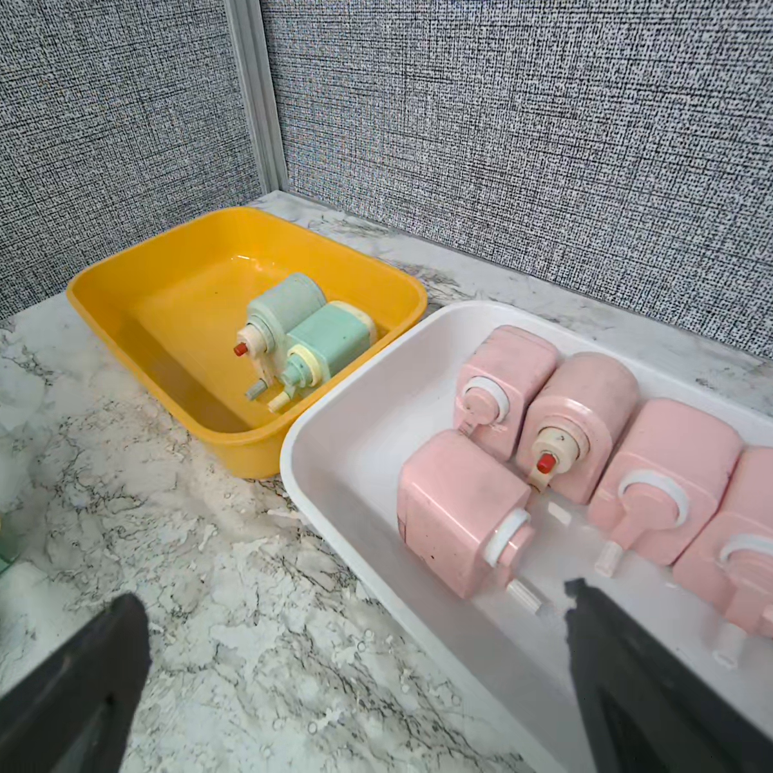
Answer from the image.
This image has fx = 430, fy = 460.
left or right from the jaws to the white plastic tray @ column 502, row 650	right
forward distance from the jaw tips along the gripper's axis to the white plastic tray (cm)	10.4
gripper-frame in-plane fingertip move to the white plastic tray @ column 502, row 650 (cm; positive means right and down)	[8.8, 16.9]
